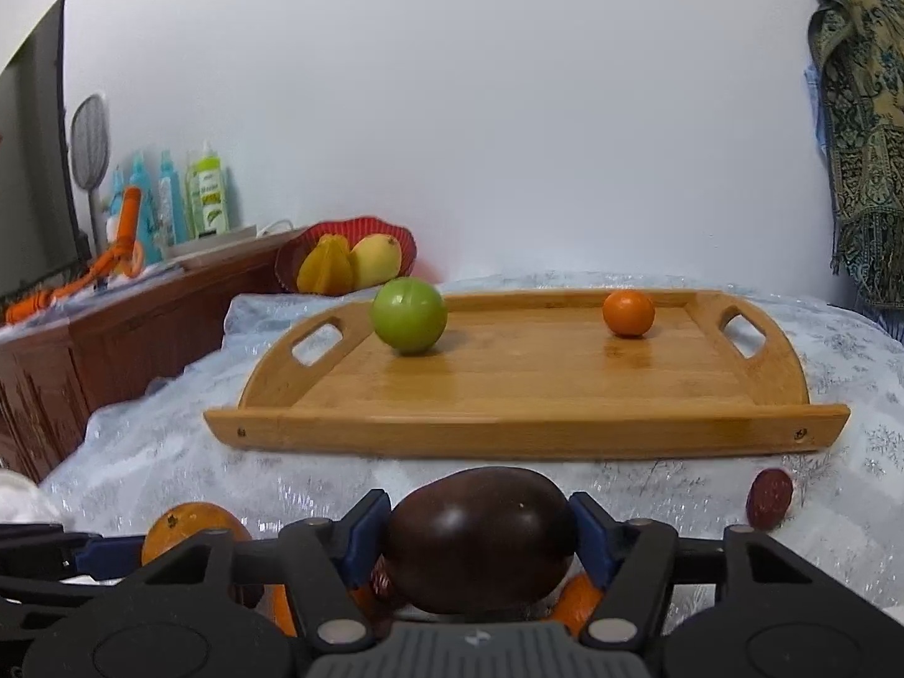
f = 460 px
Physically speaking, which is wider, the apple at pixel (410,308) or the orange at pixel (628,311)? Answer: apple
The dark brown fruit at pixel (483,538) is fixed in place; which horizontal direction should the orange at pixel (628,311) be shifted to reach it? Answer: left
The spot occupied by the apple at pixel (410,308) is where the dark brown fruit at pixel (483,538) needs to end up; what move in the camera's left/right, up/down and forward/back directions gets it there? [inches] Answer: left 2.1 / up 3.9 / forward 9.1
If the tray at pixel (527,376) is the reference, is the dark brown fruit at pixel (483,538) closer to the camera or farther away? Answer: closer
From the dark brown fruit at pixel (483,538), is the tray at pixel (527,376) down or up in the frame? Answer: up
